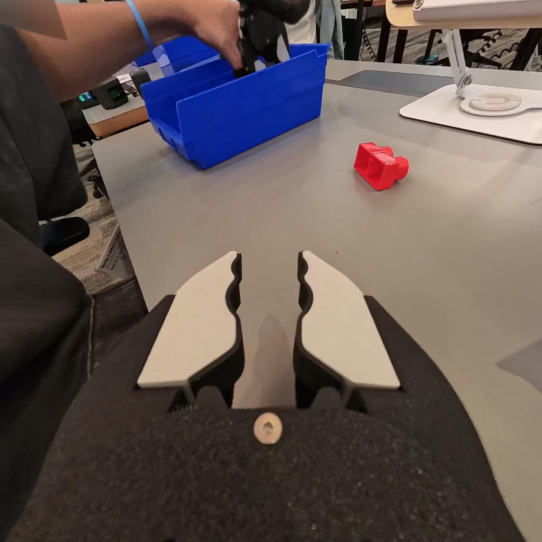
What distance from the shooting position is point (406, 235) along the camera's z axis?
9.07 inches

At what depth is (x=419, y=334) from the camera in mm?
168

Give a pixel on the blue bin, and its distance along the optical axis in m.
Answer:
(240, 117), 0.366 m

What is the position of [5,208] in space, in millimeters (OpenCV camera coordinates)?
(-291, -68, 250)

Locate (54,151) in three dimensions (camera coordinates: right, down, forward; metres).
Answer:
(-0.291, -0.161, 0.305)

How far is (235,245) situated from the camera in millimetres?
263

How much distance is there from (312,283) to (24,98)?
0.41 m

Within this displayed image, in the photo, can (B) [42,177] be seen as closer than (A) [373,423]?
No

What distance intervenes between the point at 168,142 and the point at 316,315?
461 millimetres

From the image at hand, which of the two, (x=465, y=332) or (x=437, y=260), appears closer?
(x=465, y=332)

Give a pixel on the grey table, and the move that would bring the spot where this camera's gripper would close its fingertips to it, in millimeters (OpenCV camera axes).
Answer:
(293, 220), offset (28, -52, 130)

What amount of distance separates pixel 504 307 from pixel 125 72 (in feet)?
5.25

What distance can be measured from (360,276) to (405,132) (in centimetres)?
30.3

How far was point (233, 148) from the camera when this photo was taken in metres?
0.39

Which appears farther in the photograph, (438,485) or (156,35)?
(156,35)

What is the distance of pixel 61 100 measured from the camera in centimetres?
34.0

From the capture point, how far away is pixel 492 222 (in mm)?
222

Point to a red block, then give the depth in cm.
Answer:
(379, 165), 26.8 cm

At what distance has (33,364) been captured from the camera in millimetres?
228

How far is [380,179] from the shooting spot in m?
0.27
